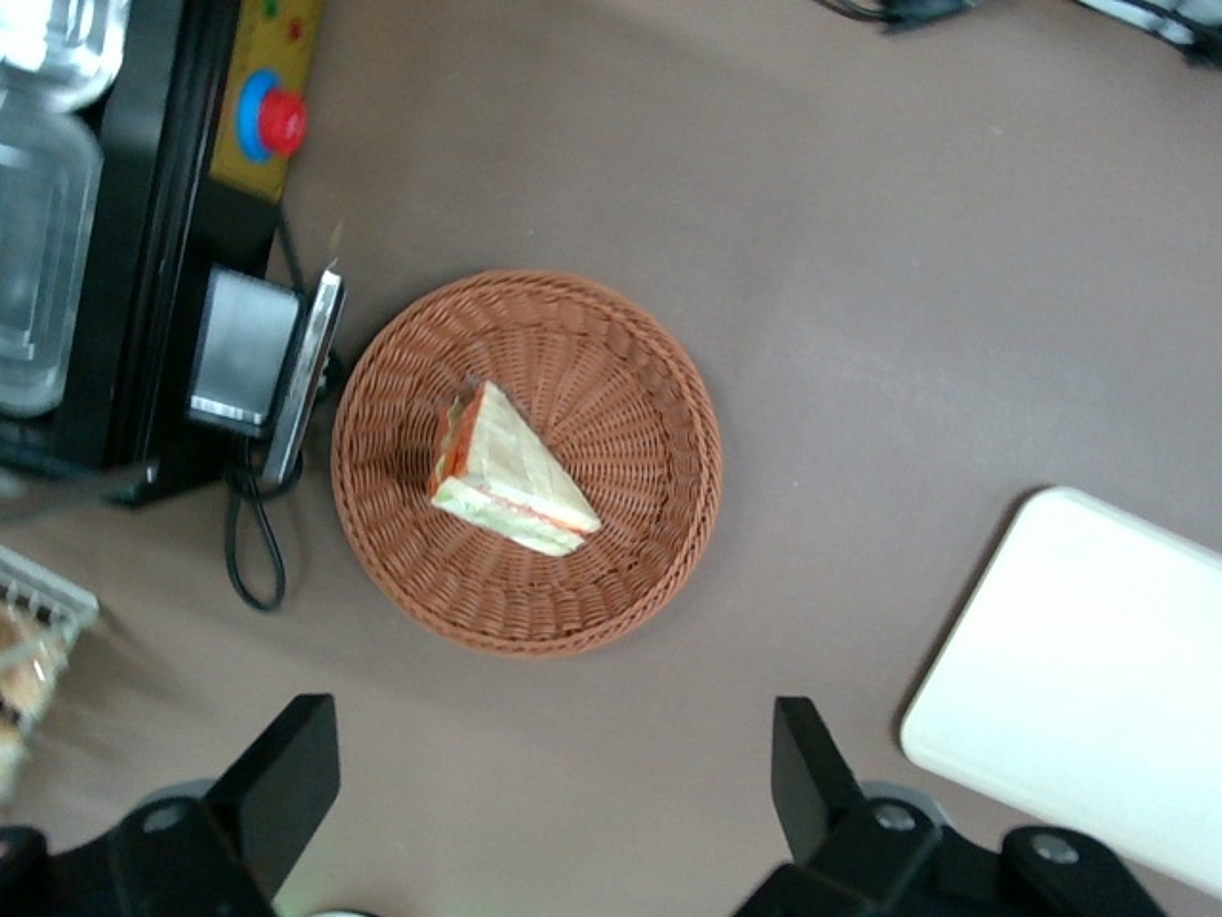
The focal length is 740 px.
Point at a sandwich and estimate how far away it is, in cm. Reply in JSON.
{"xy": [506, 478], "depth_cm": 49.9}
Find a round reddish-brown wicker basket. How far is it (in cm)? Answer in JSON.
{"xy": [631, 383], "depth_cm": 57.8}
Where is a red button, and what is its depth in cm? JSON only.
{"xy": [283, 121], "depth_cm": 49.7}
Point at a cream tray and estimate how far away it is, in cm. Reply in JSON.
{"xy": [1091, 667], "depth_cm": 62.7}
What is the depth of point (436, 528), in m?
0.603
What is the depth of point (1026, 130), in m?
0.559
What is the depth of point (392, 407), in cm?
57.6
